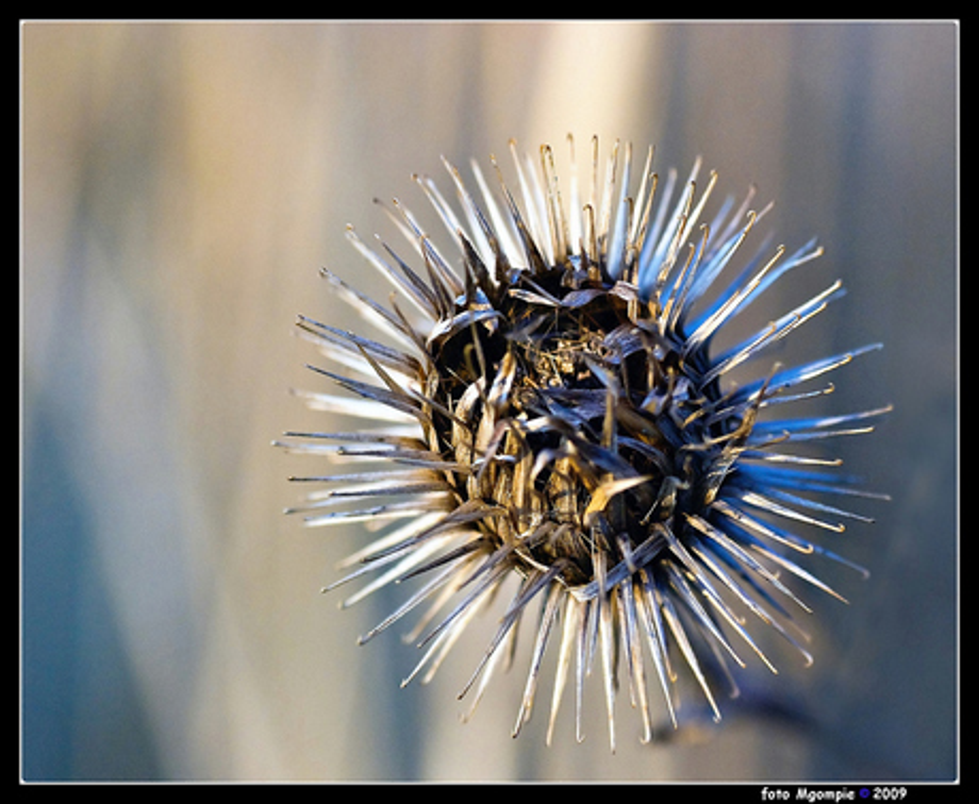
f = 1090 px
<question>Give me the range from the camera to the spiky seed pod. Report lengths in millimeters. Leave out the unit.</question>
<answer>51</answer>
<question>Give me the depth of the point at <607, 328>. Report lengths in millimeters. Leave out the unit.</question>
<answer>54</answer>
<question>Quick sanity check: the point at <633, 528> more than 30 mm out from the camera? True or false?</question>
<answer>true</answer>
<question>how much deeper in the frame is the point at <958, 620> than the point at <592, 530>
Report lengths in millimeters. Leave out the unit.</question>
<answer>22</answer>
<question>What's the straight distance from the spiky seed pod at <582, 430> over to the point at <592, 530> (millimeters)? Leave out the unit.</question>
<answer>5</answer>
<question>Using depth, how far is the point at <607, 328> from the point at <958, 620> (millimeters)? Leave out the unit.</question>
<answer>37</answer>
